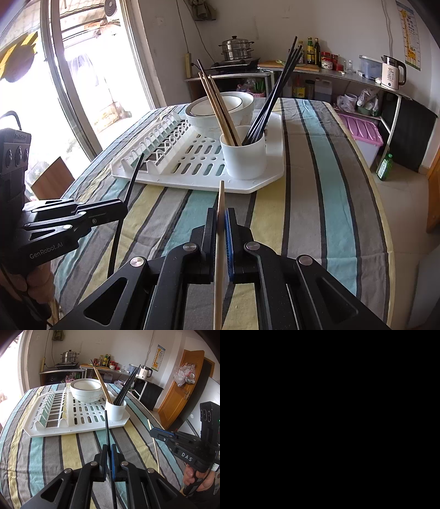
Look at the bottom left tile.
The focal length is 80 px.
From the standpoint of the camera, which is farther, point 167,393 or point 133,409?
point 167,393

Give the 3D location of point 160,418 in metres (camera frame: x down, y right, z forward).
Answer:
(-0.161, 1.278, 1.783)

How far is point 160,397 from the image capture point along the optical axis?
1.747 meters

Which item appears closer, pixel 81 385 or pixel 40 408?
pixel 40 408

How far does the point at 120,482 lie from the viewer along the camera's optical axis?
161mm

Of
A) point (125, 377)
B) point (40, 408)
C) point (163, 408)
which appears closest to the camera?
point (40, 408)

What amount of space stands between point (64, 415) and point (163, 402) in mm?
2267

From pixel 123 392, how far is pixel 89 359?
1443mm

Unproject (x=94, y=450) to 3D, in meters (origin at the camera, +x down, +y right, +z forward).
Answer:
(0.066, -0.037, 0.208)

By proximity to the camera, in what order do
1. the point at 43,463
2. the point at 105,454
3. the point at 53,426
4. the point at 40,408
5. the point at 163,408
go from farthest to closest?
1. the point at 163,408
2. the point at 40,408
3. the point at 53,426
4. the point at 43,463
5. the point at 105,454

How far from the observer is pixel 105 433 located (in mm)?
255

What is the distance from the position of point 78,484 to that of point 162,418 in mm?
2112

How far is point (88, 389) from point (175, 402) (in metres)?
1.731

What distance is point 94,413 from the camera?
0.307m

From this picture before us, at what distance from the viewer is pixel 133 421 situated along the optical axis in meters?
0.330

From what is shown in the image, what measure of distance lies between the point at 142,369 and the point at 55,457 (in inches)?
58.87

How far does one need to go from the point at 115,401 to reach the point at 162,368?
208.6 centimetres

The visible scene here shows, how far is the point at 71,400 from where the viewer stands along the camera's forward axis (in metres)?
0.334

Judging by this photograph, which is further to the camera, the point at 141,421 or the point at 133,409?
the point at 133,409

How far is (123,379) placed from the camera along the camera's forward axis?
5.182 ft

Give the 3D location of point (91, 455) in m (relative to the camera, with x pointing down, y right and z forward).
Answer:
(0.077, -0.042, 0.196)

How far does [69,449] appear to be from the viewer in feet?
0.632

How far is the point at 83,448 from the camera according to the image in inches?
8.06
